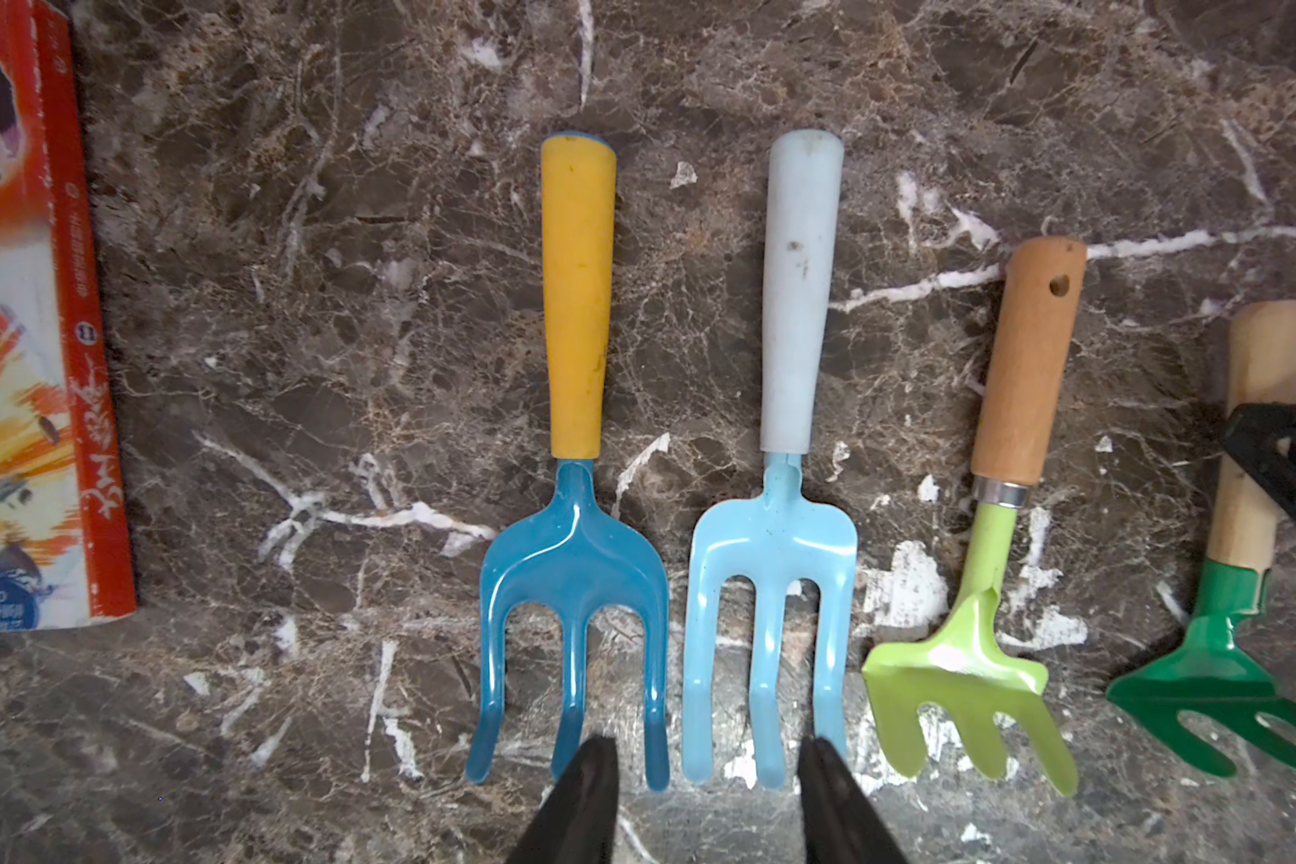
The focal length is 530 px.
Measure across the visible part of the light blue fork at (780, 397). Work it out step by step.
Real span ≈ 21.5 cm
Opposite edges: (761, 782), (794, 131)
Span in the image = √((794 - 761)² + (782 - 131)²) = 652 px
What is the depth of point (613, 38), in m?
0.193
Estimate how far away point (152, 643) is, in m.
0.204
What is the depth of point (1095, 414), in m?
0.206
